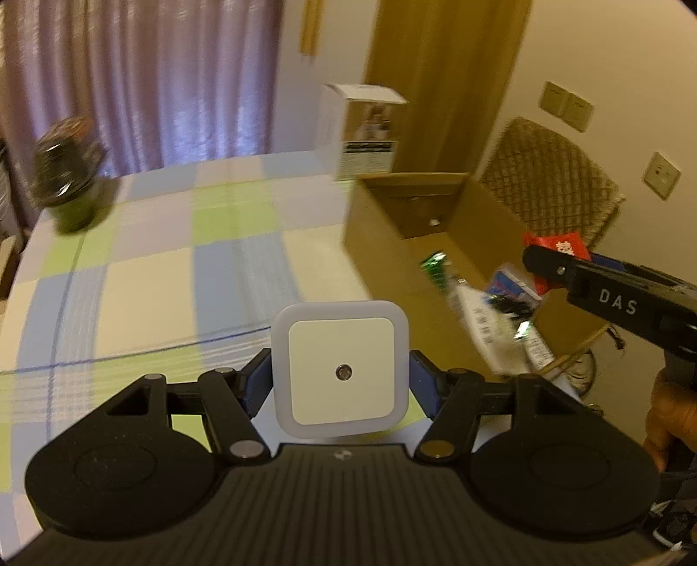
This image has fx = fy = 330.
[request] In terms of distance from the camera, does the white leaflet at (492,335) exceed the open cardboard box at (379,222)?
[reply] no
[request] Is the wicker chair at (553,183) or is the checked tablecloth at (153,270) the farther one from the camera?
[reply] the wicker chair
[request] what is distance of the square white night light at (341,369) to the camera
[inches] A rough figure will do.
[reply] around 5 in
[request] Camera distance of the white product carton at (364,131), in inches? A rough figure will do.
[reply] around 23 in
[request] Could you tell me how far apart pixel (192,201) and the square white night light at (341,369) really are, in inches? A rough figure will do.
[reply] around 21 in
